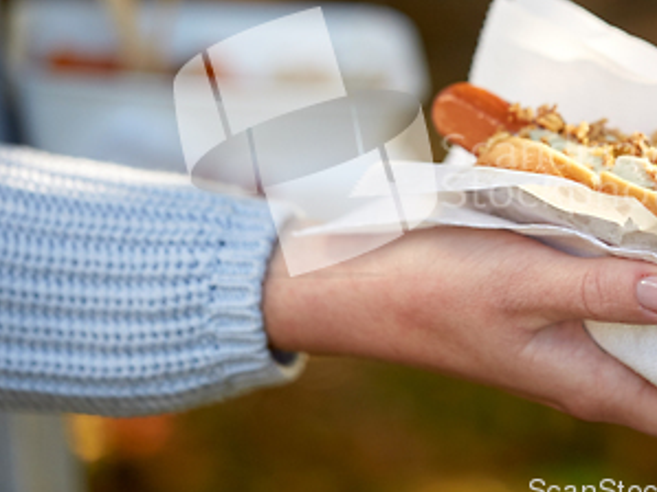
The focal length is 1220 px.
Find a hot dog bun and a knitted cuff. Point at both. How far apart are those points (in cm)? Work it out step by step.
Hot dog bun: pixel (627, 168), depth ≈ 40.4 cm
Knitted cuff: pixel (247, 304), depth ≈ 42.3 cm
Gap in the image plane ≈ 13.7 cm
Depth gap = 42.3 - 40.4 = 1.9 cm
Distance = √(gap in the image plane² + depth gap²) = √(13.7² + 1.9²) = 13.8 cm
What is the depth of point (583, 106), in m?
0.46
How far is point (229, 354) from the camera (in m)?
0.43
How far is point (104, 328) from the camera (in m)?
0.43
